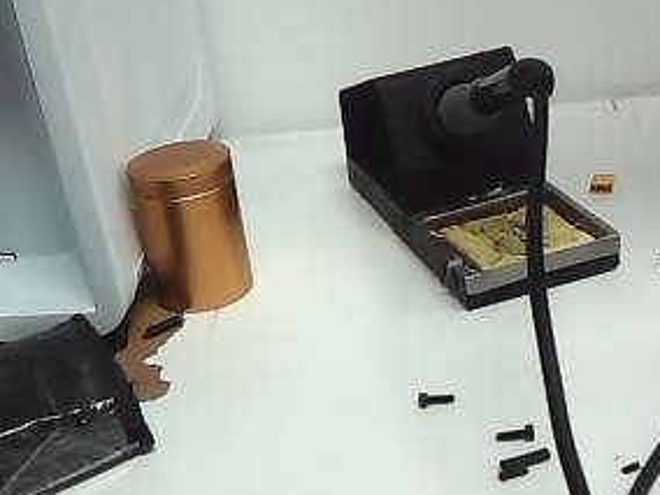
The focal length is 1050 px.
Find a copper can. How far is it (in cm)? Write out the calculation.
Location: (187, 207)
Edges: (174, 143), (204, 310)
Size in pixels = √((204 − 174)² + (310 − 143)²) = 170 px
Physical size ≈ 7.5 cm
Depth = focal length × physical size ÷ size in pixels = 1050 × 7.5 ÷ 170 = 46.3 cm
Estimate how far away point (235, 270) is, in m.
0.475
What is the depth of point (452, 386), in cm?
39.9
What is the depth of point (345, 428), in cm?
38.5
